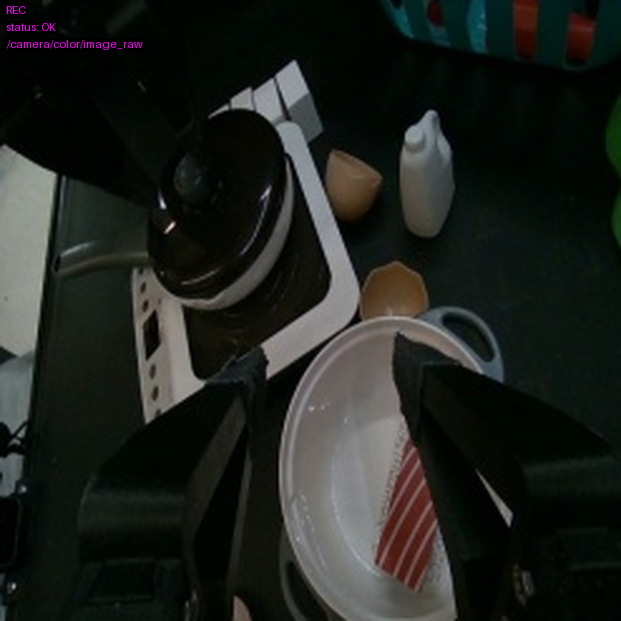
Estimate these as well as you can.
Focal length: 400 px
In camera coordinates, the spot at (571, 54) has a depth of 10.9 inches.
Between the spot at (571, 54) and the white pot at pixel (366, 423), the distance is 9.6 inches.
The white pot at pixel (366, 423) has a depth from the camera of 10.0 inches.
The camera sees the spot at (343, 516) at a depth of 9.5 inches.
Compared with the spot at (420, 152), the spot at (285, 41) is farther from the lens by 7.5 inches.
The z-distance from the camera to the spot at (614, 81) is 11.0 inches.
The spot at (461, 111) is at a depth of 12.4 inches.
